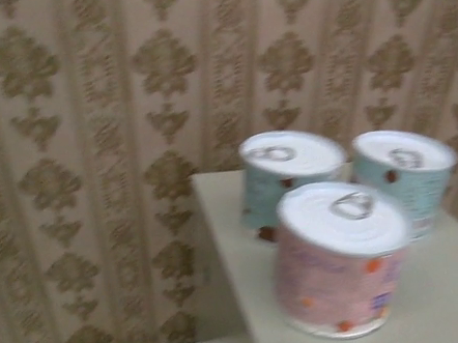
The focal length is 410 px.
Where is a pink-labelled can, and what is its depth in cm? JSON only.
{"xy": [344, 233], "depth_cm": 21.2}
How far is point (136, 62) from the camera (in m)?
0.431
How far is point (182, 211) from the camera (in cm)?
54.7
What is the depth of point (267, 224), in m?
0.292
